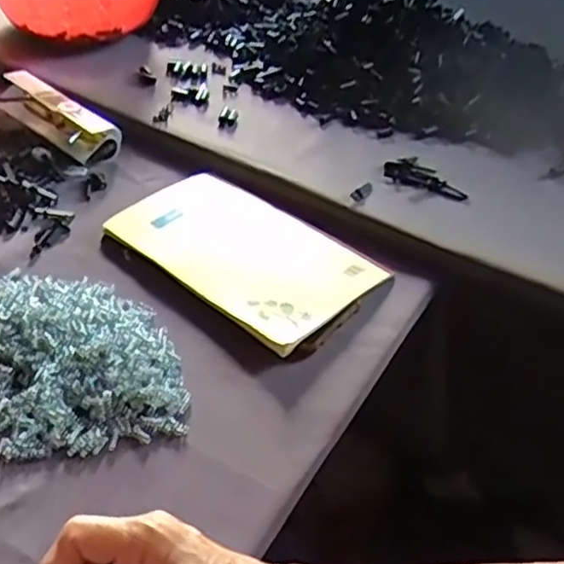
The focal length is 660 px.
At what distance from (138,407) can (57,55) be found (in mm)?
515

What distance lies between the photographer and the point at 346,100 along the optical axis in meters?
0.742

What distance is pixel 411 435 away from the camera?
848mm

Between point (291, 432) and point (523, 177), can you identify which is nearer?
point (291, 432)

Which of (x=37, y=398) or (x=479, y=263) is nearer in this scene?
(x=37, y=398)

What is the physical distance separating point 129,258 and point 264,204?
14.5cm

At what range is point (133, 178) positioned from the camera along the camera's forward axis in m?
0.649

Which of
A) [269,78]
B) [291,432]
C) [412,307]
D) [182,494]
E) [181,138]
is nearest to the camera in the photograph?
[182,494]

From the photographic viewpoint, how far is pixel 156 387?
1.454ft

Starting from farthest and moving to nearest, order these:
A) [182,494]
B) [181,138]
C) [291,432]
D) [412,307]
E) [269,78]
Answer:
[269,78], [181,138], [412,307], [291,432], [182,494]

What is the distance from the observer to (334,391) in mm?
466

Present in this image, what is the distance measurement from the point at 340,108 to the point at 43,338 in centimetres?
42.9

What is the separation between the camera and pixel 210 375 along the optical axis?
466 mm

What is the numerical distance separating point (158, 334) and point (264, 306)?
0.085m

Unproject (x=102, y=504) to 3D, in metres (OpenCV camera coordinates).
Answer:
(-0.108, 0.135, 0.384)

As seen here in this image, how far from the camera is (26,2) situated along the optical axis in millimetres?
760

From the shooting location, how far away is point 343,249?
22.73 inches

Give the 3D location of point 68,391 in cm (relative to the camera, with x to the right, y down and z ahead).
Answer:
(-14.2, 7.3, 42.7)

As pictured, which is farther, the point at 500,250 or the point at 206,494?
the point at 500,250

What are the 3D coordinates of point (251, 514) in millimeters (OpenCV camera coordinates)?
(-18, 141, 394)

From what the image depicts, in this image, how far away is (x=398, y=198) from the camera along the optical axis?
0.633 metres

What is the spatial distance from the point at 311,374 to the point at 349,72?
1.334ft

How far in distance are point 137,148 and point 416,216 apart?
0.288 metres
